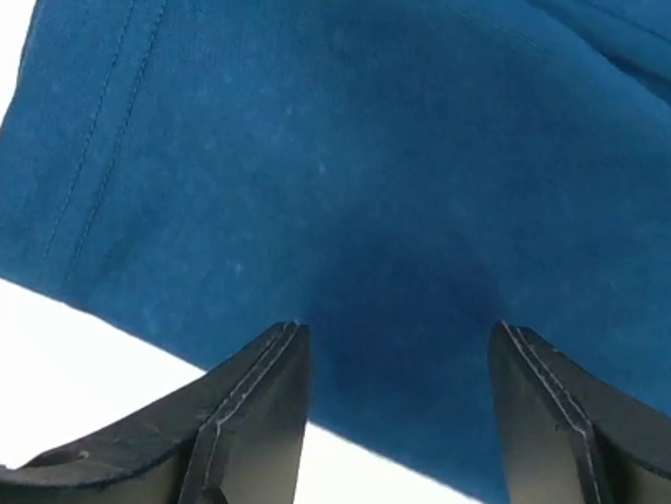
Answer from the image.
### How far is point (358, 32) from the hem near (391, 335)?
about 6.8cm

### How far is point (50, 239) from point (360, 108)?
about 7.8cm

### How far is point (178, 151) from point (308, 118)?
about 3.0cm

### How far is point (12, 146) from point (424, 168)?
about 9.3cm

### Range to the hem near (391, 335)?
about 15.3cm

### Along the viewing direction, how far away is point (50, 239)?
about 15.6cm

